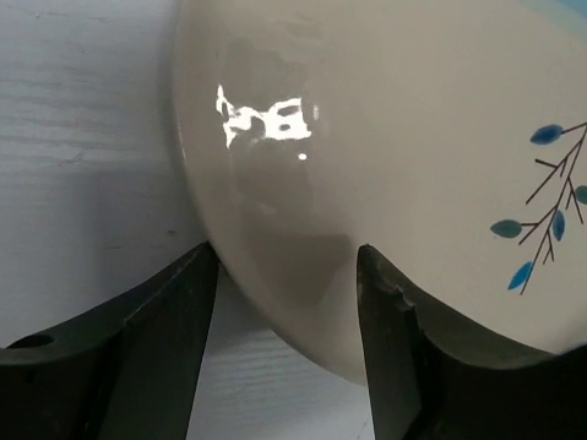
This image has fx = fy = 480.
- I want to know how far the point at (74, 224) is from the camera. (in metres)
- I'd estimate 0.140 metres.
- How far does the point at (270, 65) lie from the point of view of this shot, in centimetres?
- Depth: 14.6 centimetres.
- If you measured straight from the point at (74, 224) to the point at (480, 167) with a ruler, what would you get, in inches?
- That's roughly 5.4 inches.
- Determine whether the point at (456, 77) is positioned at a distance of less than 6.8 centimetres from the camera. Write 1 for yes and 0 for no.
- 0
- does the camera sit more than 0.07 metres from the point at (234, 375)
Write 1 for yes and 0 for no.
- 1
